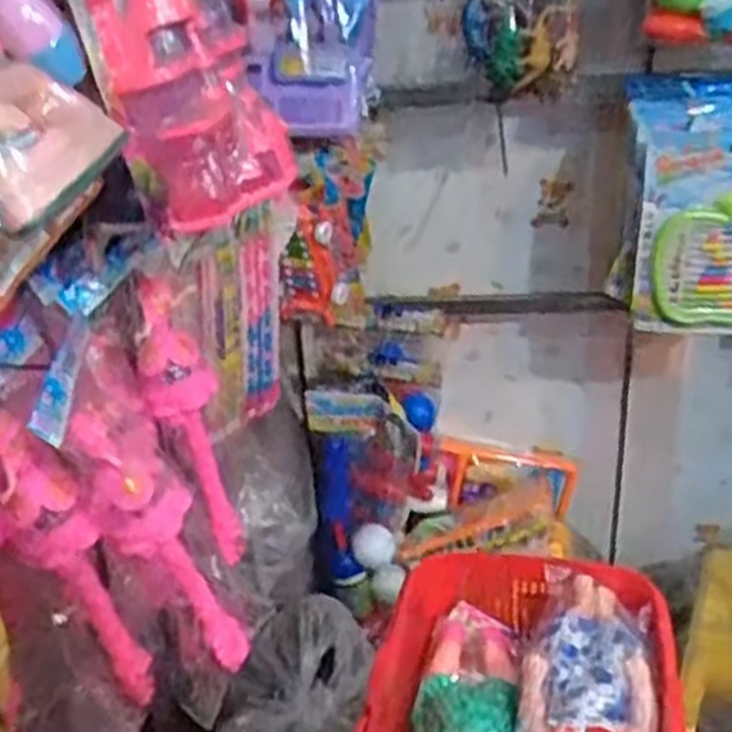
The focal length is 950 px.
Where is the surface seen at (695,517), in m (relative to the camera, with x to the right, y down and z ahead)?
(0.640, 0.293, 1.872)

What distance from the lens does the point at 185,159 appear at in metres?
0.737

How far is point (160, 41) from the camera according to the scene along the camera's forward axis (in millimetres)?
730

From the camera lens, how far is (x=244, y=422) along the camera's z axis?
1.254 m

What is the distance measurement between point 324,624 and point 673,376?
32.70 inches

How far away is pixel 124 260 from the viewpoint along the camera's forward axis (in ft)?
3.019

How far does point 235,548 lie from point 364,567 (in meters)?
0.464

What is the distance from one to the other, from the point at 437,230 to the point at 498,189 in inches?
5.32

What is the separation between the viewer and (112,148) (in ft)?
1.981

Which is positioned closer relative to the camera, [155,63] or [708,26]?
[155,63]

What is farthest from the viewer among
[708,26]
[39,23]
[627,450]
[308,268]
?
[627,450]

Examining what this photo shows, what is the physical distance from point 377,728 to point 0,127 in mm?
667

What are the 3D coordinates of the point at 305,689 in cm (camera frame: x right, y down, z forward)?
(-7.3, 39.1, 118.2)

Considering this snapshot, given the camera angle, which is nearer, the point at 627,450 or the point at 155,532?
the point at 155,532

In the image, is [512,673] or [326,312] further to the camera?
[326,312]

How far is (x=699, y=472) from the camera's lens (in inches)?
71.76

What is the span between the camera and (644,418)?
1769mm

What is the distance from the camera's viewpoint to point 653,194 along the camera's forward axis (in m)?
1.242

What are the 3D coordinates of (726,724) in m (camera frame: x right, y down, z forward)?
(0.520, 0.517, 1.410)

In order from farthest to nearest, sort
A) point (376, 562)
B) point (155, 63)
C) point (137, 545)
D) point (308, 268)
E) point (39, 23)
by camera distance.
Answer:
1. point (376, 562)
2. point (308, 268)
3. point (137, 545)
4. point (155, 63)
5. point (39, 23)

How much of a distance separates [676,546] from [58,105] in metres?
1.640

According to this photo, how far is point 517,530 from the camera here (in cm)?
150.1

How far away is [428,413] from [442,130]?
0.470m
